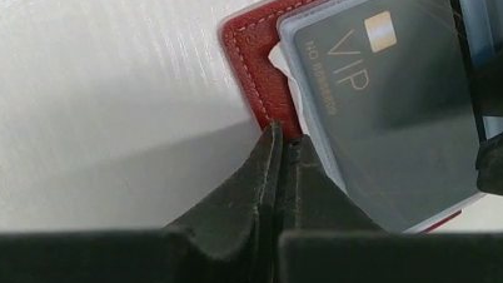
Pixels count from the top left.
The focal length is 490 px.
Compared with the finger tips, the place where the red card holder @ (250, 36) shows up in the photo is higher.
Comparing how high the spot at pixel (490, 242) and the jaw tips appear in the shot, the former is lower.
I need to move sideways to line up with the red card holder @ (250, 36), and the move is 0.4 inches left.
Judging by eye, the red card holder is 5.4 inches from the camera.
